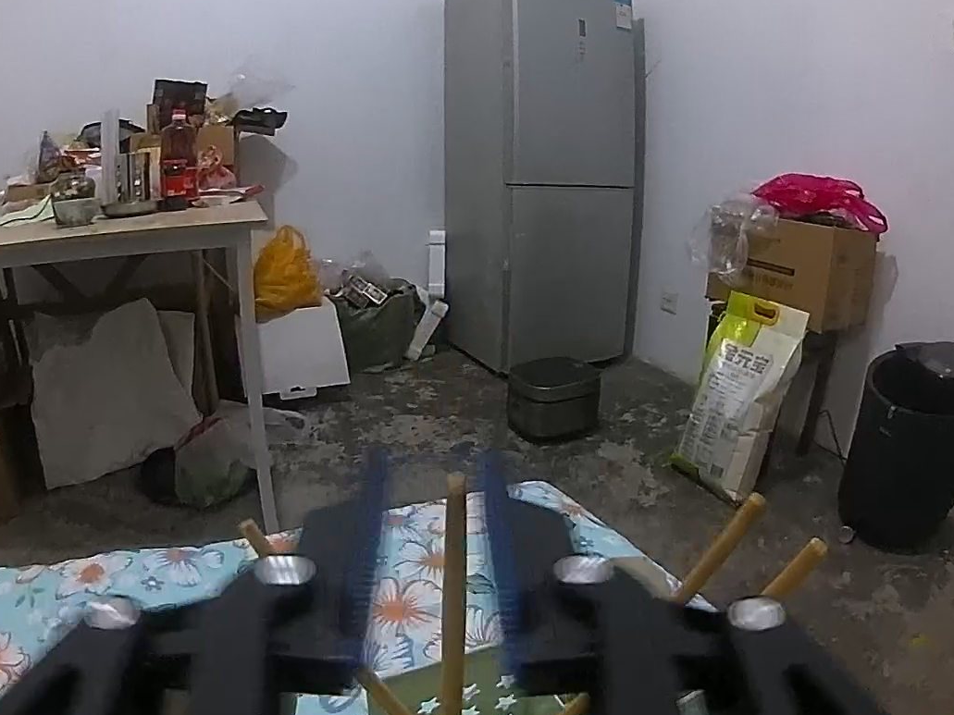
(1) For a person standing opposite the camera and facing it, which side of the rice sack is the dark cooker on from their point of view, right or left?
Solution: Right
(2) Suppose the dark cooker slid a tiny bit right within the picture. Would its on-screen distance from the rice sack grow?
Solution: No
